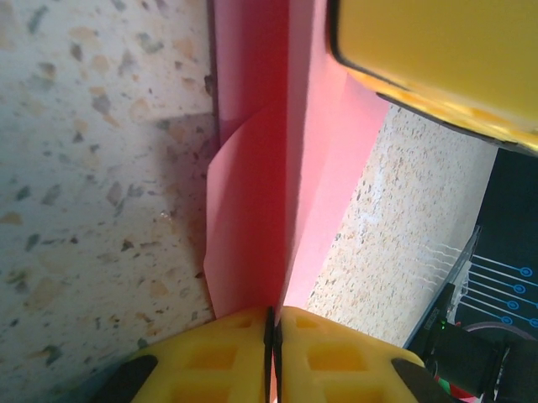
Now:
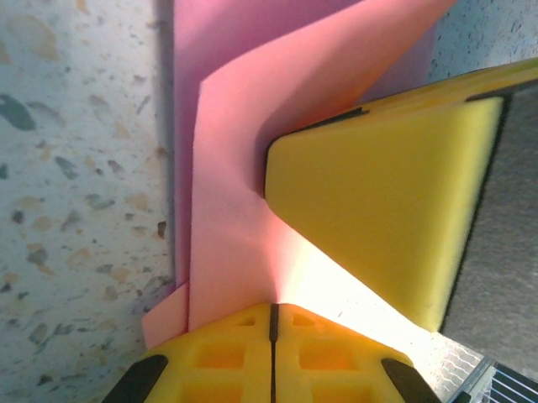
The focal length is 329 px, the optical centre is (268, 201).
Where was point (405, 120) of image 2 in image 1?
out of view
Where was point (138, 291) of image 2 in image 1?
[194, 154]
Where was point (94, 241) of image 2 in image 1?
[150, 91]
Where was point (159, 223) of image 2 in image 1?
[205, 77]
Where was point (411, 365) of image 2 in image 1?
on the gripper
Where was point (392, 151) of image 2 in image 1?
out of view
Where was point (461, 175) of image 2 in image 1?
out of view
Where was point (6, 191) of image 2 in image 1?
[60, 17]
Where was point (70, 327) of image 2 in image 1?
[140, 190]
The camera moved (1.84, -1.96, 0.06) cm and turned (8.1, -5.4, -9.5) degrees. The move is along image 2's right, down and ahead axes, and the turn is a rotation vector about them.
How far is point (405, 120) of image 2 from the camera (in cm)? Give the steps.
Same point in image 1: out of view, so can't triangulate
Estimated depth ≈ 4.7 cm
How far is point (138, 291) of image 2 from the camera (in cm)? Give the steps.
Same point in image 1: (194, 154)
Lens distortion: small
Corrected for the turn = (194, 154) rotated by (-8.1, 5.4, 9.5) degrees = (231, 192)
Disparity in y = 192 - 291 = -99 px
Pixels from centre = 192 - 201 = -9 px
Depth = (focal length · move down - pixels from centre · move ahead) / disparity = (329 · (-1.96) - (-9) · 0.06) / (-99) = (-644.84 - (-0.54)) / (-99) = -644.3 / (-99) = 6.5 cm
